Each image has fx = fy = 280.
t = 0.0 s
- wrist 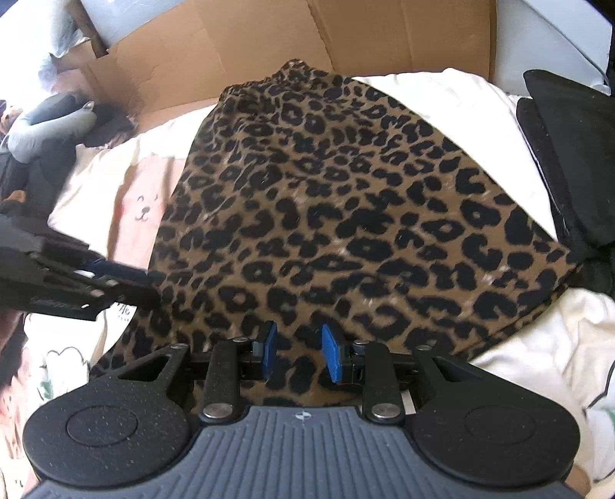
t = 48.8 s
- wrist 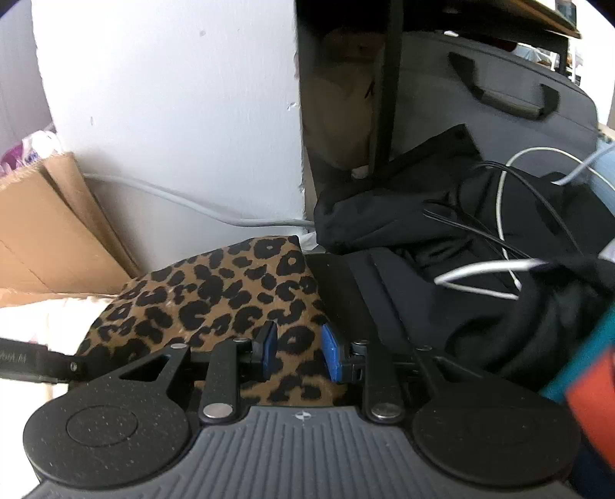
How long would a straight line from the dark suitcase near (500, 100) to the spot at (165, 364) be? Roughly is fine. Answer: 47 cm
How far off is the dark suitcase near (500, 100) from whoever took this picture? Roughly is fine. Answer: 29 cm
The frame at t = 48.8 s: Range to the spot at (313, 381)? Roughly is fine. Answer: 16 cm
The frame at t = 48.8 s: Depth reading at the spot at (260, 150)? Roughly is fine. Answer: 23 cm
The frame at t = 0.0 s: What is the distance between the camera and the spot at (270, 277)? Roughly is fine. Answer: 20 cm
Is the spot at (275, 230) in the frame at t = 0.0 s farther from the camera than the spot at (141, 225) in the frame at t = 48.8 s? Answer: No
